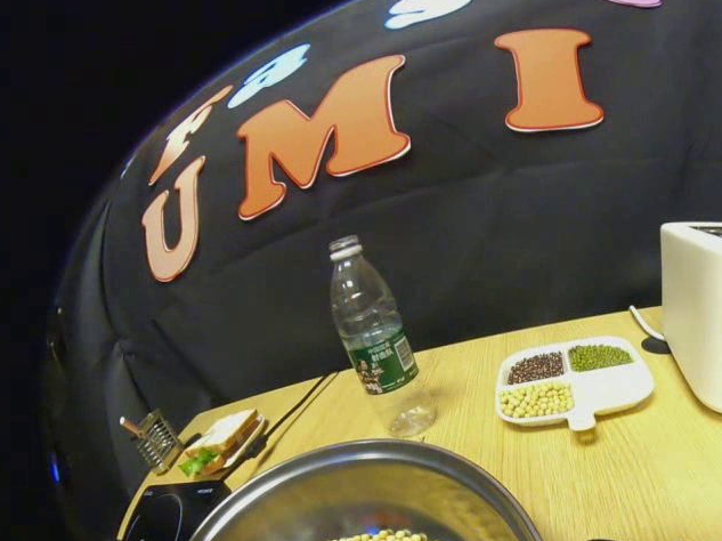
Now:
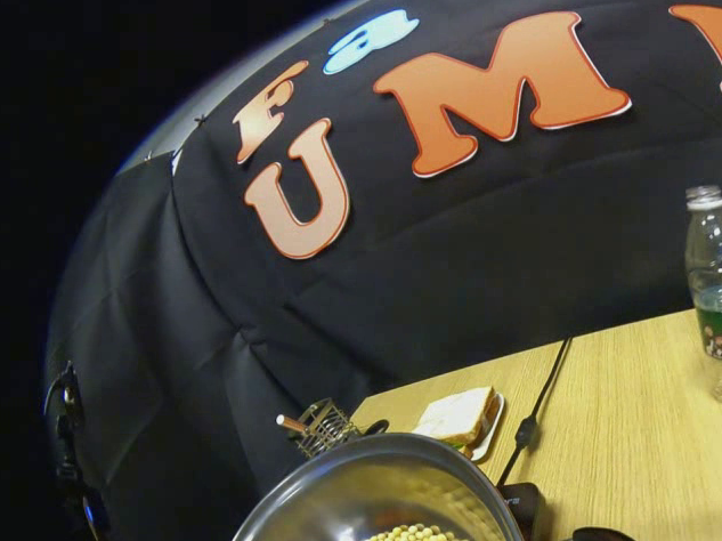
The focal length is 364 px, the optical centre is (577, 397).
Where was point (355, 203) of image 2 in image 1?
[201, 237]
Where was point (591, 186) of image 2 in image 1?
[361, 229]
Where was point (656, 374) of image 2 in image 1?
[365, 407]
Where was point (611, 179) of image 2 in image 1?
[378, 222]
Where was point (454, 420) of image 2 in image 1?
[219, 434]
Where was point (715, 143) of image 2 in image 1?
[487, 178]
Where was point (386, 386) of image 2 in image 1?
[218, 404]
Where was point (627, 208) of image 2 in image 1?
[389, 248]
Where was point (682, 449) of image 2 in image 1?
hidden
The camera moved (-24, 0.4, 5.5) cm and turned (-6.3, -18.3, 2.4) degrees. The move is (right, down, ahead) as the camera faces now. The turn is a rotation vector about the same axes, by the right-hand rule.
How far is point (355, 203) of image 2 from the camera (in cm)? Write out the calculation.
Match in image 1: (201, 237)
Lens distortion: too large to triangulate
Depth by eye: about 47.6 cm
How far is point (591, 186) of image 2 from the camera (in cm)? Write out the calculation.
Match in image 1: (361, 229)
Lens distortion: too large to triangulate
Depth by eye: about 47.9 cm
